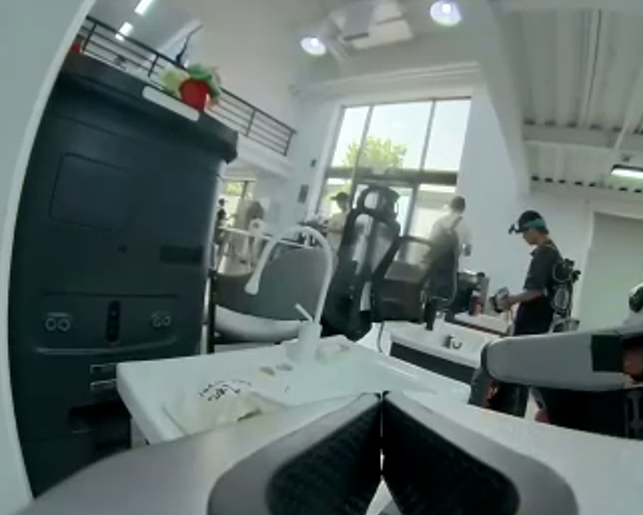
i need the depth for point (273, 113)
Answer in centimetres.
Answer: 642.7
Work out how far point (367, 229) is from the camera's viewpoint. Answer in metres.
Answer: 1.589
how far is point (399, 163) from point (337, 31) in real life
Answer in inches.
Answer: 118.0
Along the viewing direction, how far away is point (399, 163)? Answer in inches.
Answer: 232.6
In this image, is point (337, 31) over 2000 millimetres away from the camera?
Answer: Yes
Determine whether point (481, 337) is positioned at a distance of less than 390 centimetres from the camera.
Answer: Yes
